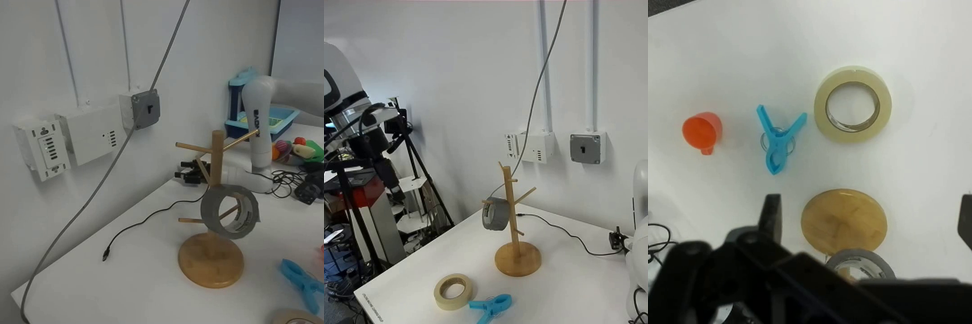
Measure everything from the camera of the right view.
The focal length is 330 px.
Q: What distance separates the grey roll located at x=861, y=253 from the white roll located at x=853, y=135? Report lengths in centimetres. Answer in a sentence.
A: The real-world distance between the grey roll located at x=861, y=253 and the white roll located at x=853, y=135 is approximately 18.6 centimetres.
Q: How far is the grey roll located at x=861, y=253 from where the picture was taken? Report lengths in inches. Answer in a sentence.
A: From the lens, the grey roll located at x=861, y=253 is about 17.4 inches away.
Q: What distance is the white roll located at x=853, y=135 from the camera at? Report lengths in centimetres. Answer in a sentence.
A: The depth of the white roll located at x=853, y=135 is 52.9 centimetres.
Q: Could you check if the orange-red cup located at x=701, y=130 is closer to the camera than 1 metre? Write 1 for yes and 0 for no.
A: 1
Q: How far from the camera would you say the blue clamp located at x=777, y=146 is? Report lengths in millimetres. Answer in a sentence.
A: The distance from the camera to the blue clamp located at x=777, y=146 is 549 millimetres.
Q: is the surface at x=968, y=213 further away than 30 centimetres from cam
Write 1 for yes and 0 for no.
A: 0
